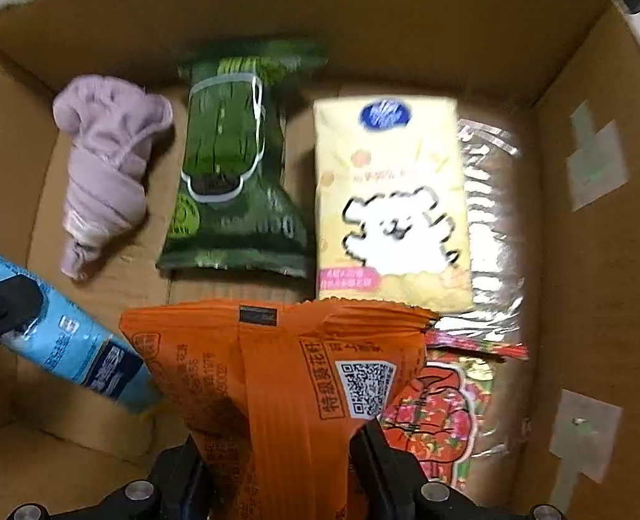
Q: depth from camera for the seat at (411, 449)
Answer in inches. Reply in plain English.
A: I can't find the seat in this picture.
Q: Is the point at (188, 178) nearer than 4 inches to the camera or not? Write 1 for yes and 0 for no.
A: 0
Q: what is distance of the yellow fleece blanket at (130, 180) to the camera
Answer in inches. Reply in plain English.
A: This image doesn't seem to have a yellow fleece blanket in it.
Q: Locate an orange snack bag with one point.
A: (277, 413)
Q: Find a yellow tissue pack and give the pixel.
A: (389, 207)
